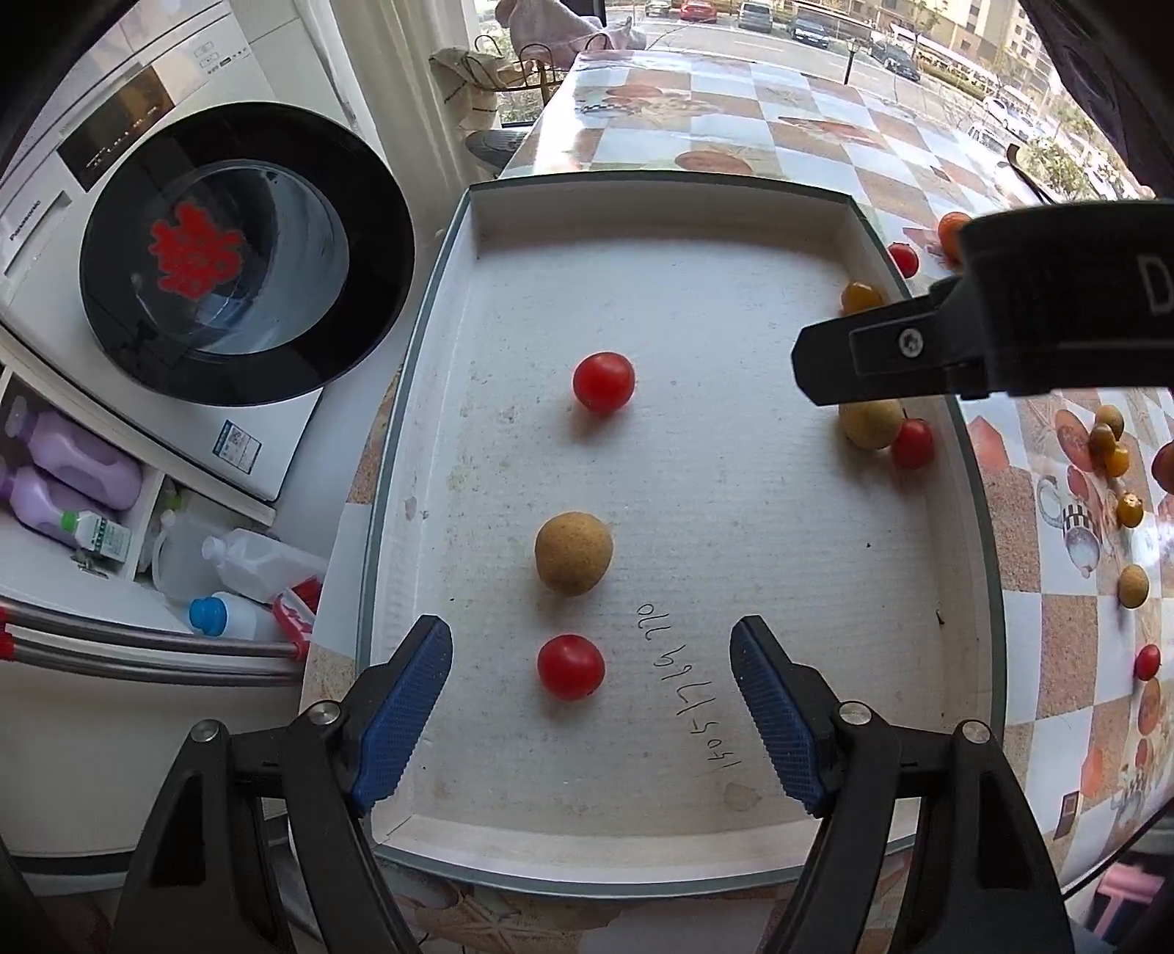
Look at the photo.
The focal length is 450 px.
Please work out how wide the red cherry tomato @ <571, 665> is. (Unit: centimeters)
2.0
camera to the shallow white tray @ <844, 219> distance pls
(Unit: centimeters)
18.5
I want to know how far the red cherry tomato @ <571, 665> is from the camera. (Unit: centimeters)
12.7
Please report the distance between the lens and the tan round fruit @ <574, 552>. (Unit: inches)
5.2
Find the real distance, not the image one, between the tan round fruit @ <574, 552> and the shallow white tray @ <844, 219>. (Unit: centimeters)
23.0
